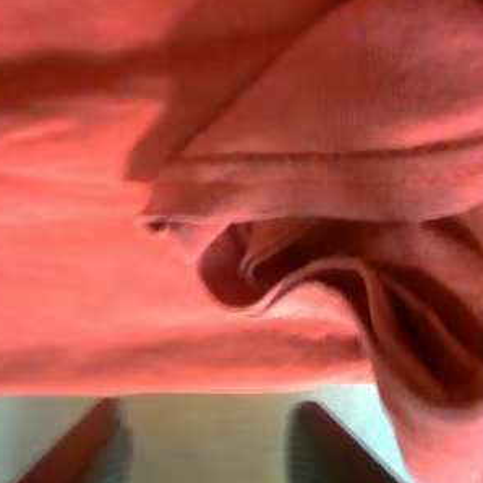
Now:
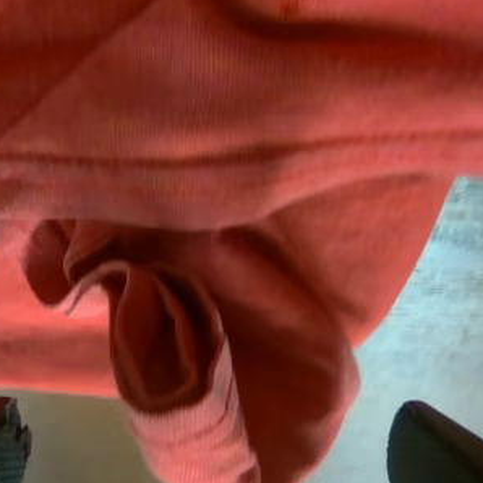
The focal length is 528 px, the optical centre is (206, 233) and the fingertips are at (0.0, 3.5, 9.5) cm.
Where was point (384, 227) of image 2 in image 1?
out of view
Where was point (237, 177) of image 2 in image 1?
[469, 160]
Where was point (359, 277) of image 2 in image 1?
out of view
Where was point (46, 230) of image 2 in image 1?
[225, 233]
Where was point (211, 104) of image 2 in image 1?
[453, 86]
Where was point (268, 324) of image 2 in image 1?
[477, 309]
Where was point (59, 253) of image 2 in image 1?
[234, 255]
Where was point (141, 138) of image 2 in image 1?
[371, 128]
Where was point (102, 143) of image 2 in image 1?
[323, 137]
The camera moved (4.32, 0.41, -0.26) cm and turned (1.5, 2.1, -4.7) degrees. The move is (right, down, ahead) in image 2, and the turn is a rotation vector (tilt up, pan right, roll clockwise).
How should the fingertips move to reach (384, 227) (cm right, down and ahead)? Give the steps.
In image 1: out of view, so can't triangulate
Depth by eye ≈ 14.5 cm
Right of the camera = (x − centre x) × depth ÷ focal length = (384 − 206) × 14.5 ÷ 528 = 4.9 cm
Down from the camera = (y − centre y) × depth ÷ focal length = (227 − 233) × 14.5 ÷ 528 = -0.2 cm
From the fingertips = (right, down, depth) − fingertips = (4.9, -0.2, 14.5) − (0.0, 3.5, 9.5) = (4.9, -3.7, 5.0) cm
Between the fingers? no
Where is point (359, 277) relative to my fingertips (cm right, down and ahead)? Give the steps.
In image 1: out of view, so can't triangulate
Depth by eye ≈ 15.3 cm
Right of the camera = (x − centre x) × depth ÷ focal length = (359 − 206) × 15.3 ÷ 528 = 4.4 cm
Down from the camera = (y − centre y) × depth ÷ focal length = (277 − 233) × 15.3 ÷ 528 = 1.3 cm
From the fingertips = (right, down, depth) − fingertips = (4.4, 1.3, 15.3) − (0.0, 3.5, 9.5) = (4.4, -2.2, 5.8) cm
Between the fingers? no
